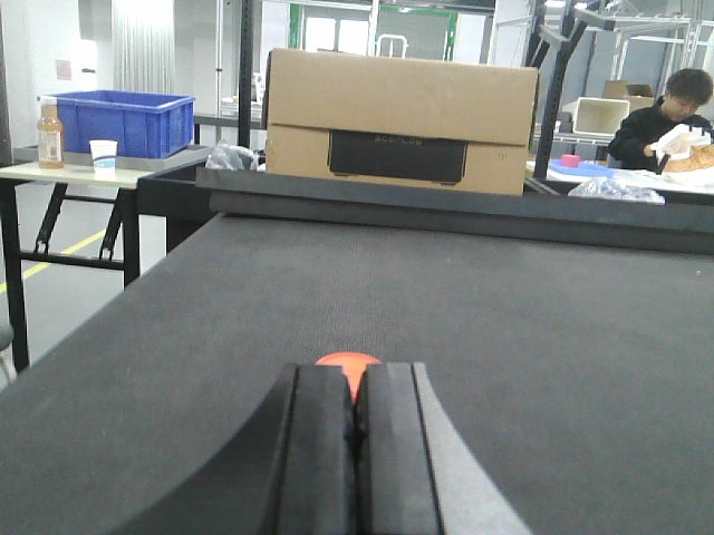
is the surface at (595, 206) nearer to camera compared to the surface at (133, 311)
Write 1 for yes and 0 for no.
=> 0
is the surface at (461, 282) nearer to camera compared to the surface at (218, 154)
Write 1 for yes and 0 for no.
=> 1
is the surface at (256, 498) nearer to camera compared to the surface at (661, 268)
Write 1 for yes and 0 for no.
=> 1
Could you estimate how far the surface at (607, 360) is from the camera (m)?
=> 0.534
